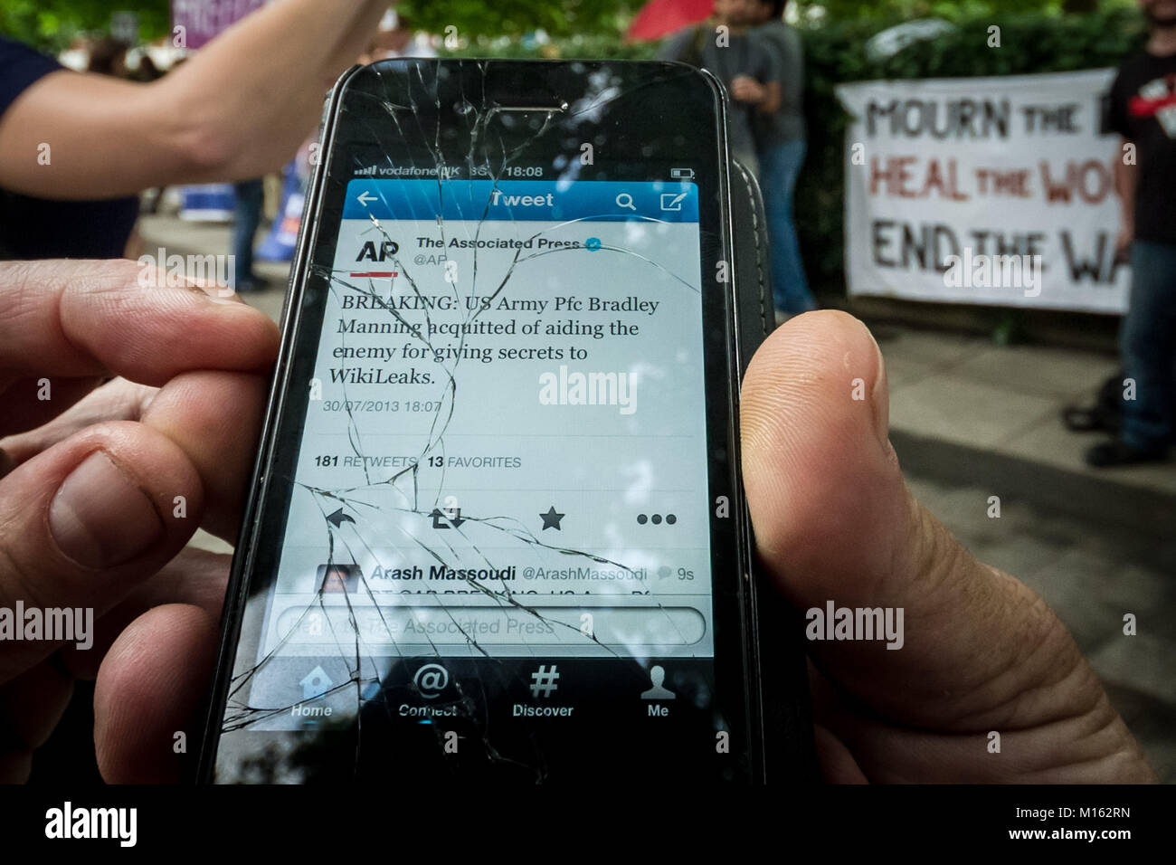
The true width of the cracked smartphone is 6.1 centimetres.
Measured from the camera, the cracked smartphone is 18.8 centimetres away.
